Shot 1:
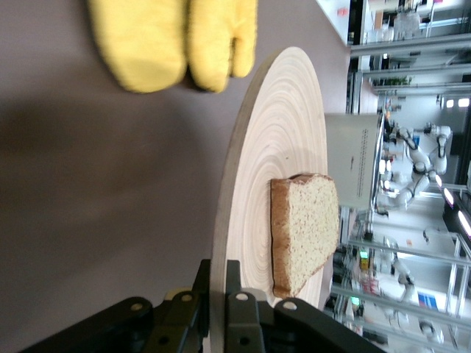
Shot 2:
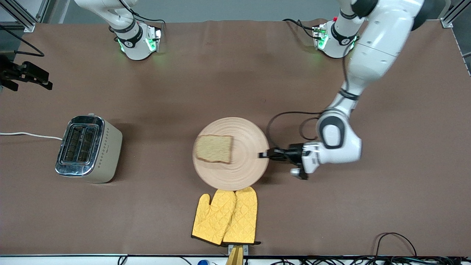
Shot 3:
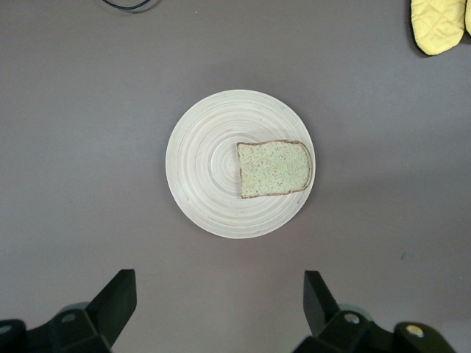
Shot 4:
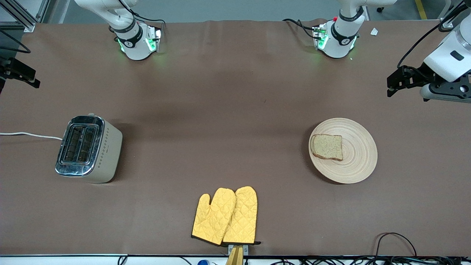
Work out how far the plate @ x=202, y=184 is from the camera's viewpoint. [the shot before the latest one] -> 609mm
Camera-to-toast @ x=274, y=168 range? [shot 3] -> 572mm
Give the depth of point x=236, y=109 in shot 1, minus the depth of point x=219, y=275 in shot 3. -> -246mm
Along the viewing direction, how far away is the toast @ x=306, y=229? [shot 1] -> 281mm
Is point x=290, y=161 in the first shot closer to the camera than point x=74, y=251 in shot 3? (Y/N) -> Y
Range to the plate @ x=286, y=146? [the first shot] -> 266mm
